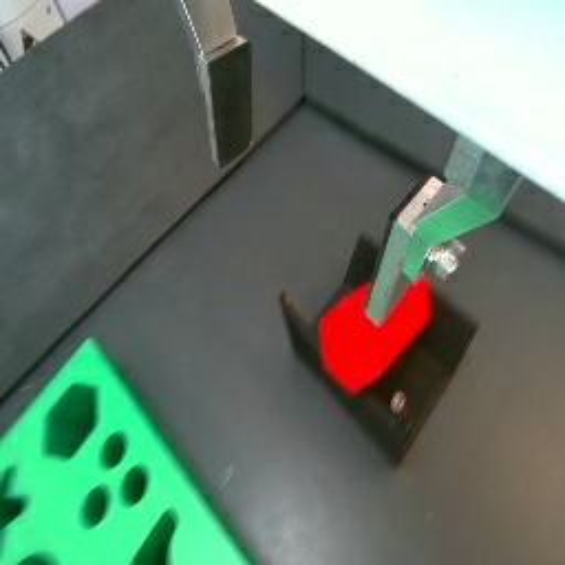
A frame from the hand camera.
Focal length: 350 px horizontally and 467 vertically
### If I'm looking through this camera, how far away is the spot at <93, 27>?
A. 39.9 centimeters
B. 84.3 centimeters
A

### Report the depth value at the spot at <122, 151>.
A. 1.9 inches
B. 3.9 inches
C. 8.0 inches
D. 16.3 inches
D

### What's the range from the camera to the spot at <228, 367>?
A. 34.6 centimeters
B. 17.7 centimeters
A

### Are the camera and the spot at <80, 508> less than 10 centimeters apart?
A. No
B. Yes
A

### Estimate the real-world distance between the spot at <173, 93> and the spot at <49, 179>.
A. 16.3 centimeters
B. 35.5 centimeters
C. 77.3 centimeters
A

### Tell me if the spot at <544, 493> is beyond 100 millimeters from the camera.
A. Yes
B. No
A

